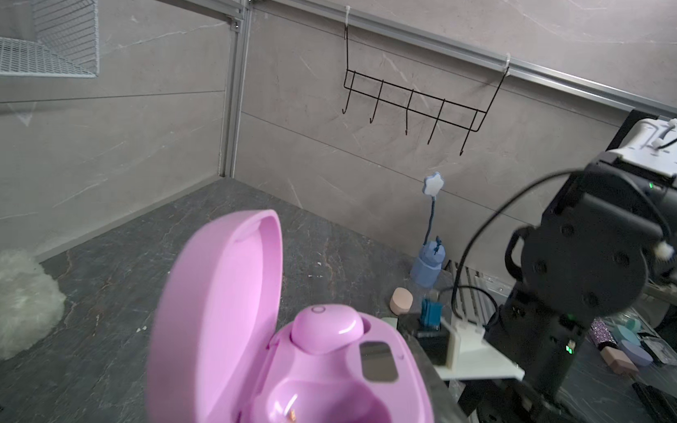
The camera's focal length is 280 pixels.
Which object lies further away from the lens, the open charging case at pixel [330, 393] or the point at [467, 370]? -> the point at [467, 370]
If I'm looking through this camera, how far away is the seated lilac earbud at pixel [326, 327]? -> 0.078 metres
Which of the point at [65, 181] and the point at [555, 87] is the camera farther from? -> the point at [555, 87]
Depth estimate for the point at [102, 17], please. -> 0.431 metres
